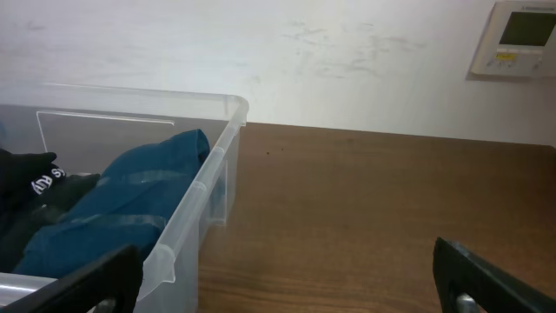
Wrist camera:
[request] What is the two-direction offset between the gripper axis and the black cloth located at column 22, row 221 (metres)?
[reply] left by 0.251 metres, down by 0.103 metres
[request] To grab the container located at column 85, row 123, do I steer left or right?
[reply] left
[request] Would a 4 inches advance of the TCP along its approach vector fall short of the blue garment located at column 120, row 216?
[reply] yes
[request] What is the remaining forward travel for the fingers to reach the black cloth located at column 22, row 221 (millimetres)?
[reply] 150 millimetres
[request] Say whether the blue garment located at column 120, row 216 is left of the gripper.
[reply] yes
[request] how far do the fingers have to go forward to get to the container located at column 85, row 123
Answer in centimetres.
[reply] 28.7 centimetres
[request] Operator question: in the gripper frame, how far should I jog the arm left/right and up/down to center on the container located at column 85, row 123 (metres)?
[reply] left by 0.258 metres, down by 0.046 metres
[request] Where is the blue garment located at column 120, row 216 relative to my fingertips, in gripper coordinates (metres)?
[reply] left by 0.140 metres, down by 0.083 metres, forward by 0.133 metres
